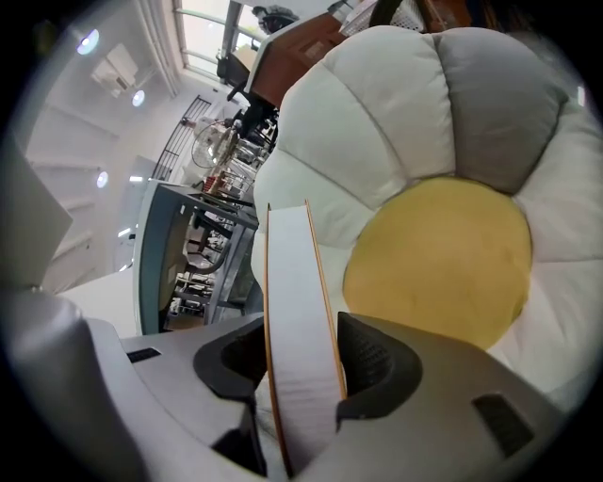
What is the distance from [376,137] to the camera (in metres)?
0.22

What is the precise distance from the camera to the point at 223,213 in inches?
16.90

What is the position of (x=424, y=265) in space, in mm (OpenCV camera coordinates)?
(183, 32, 177)

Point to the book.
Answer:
(297, 311)

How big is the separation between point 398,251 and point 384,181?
15.8 cm

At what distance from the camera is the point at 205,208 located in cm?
39.5

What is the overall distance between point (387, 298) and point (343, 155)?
0.944ft

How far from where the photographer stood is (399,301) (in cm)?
18.2

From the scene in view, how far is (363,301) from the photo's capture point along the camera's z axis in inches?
9.40

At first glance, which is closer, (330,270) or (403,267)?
(403,267)

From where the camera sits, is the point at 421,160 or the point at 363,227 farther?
the point at 363,227

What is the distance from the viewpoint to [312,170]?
1.034 feet

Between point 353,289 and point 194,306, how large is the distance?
258.3cm

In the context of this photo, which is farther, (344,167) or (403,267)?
(344,167)

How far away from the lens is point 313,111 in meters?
0.24

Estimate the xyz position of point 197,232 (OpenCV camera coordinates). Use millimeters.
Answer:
(-1435, -144, 1657)

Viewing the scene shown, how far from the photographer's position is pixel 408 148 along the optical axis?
0.674 ft

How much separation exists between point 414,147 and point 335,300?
343mm
